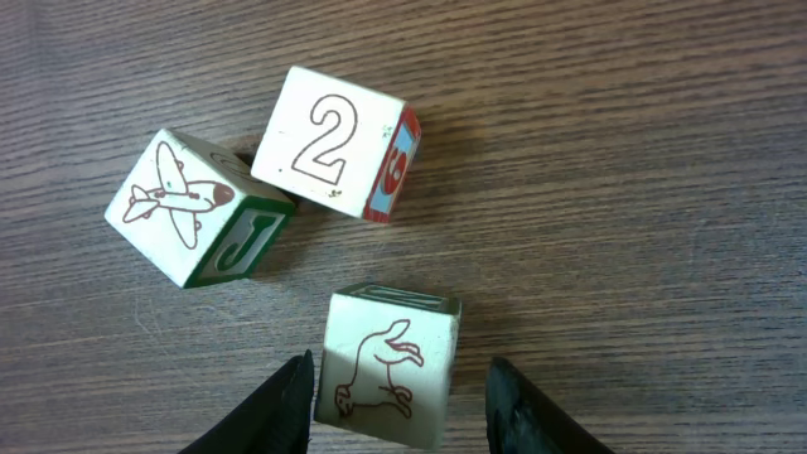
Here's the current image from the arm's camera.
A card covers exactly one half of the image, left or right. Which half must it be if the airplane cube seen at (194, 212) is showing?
Right
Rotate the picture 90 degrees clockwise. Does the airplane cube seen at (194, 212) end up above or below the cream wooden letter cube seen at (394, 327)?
Above
